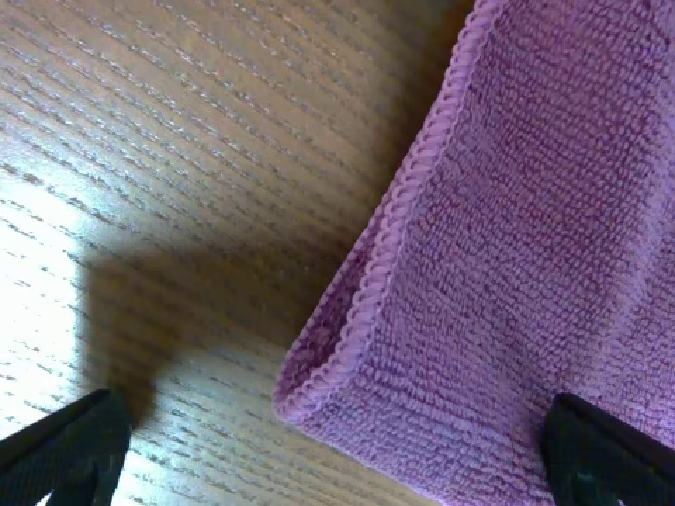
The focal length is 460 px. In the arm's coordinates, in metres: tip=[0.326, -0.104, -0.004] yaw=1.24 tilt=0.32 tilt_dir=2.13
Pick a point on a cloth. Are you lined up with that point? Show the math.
Cloth: pixel (558, 267)
Spot straight below the gripper: (325, 415)
Offset right in the image ~ 0.051 m
Offset up in the image ~ 0.030 m
Image right, in the arm's axes = (cos(yaw), sin(yaw)) = (cos(1.24), sin(1.24)) = (0.325, 0.946)
Image up, in the arm's axes = (-sin(yaw), cos(yaw)) = (-0.946, 0.325)
Move = offset right * image right + offset up * image up = 0.051 * (0.325, 0.946) + 0.030 * (-0.946, 0.325) = (-0.012, 0.058) m
Target = tip + move = (0.326, -0.104) + (-0.012, 0.058) = (0.314, -0.046) m
Distance to move = sqrt((-0.012)**2 + 0.058**2) = 0.059 m
Lined up (within 0.02 m)? 0.059 >= 0.02, so no
